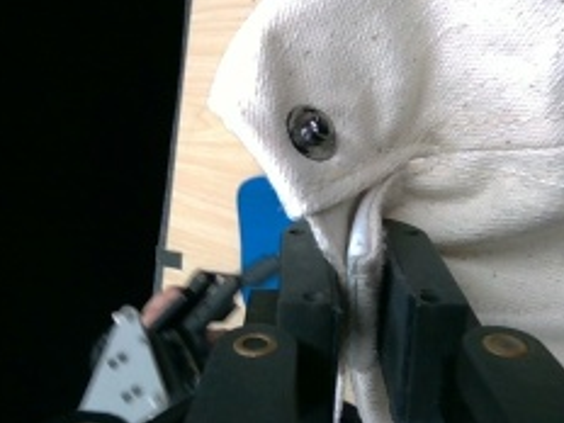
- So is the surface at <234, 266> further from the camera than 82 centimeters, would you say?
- No.
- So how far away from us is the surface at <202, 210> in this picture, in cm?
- Close to 62.7 centimeters.
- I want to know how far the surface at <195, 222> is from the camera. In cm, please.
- Close to 63.5 centimeters.
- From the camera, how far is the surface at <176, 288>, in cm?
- Estimated at 35.8 centimeters.
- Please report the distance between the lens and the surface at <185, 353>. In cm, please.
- 34.2 centimeters or so.
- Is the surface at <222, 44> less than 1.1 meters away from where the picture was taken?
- Yes.
